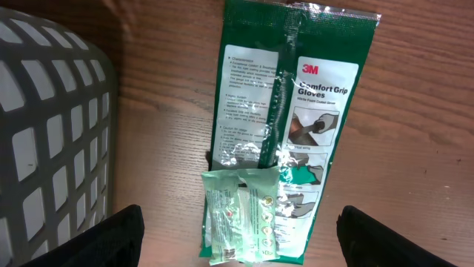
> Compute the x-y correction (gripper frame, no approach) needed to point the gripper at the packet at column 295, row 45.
Go 54 millimetres to the right and 48 millimetres up.
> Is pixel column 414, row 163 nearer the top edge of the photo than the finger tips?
Yes.
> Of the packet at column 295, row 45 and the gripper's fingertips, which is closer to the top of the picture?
The packet at column 295, row 45 is closer to the top edge than the gripper's fingertips.
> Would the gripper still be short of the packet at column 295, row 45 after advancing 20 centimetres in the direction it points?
No
